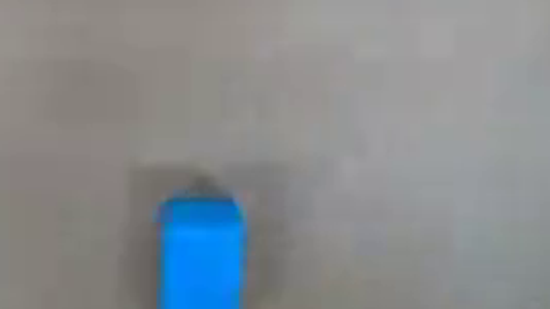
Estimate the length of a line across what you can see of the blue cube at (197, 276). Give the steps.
Real span ≈ 2.2 cm
Edge pixels: (159, 276), (244, 278)
Apparent span = √((244 - 159)² + (278 - 276)²) = 85 px
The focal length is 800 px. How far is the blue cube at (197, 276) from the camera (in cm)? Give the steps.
Depth = focal length · real span / apparent span = 800 · 2.2 / 85 = 20.7 cm
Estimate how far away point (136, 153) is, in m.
0.222
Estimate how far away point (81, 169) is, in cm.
22.3
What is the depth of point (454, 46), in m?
0.217
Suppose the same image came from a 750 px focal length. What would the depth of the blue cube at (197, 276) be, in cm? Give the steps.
Depth = focal length · real span / apparent span = 750 · 2.2 / 85 = 19.4 cm
